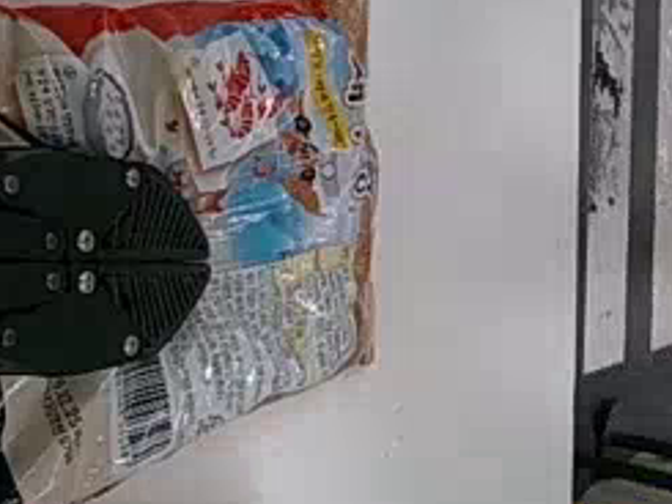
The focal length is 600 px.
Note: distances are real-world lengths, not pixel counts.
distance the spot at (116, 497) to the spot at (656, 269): 2.962m
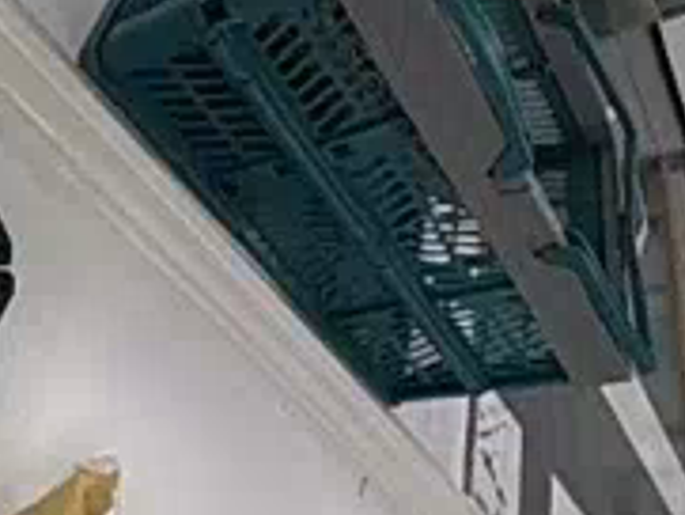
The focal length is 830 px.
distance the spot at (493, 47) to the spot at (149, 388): 0.200m
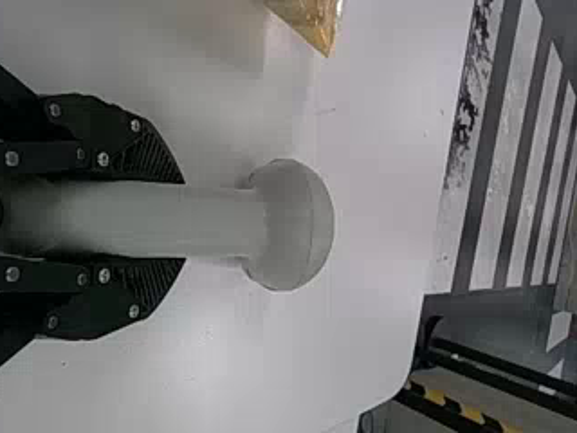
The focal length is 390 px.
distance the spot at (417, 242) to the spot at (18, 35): 0.376m
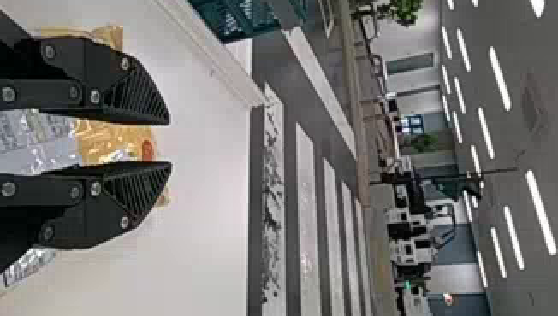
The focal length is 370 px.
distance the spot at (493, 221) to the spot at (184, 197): 10.202m
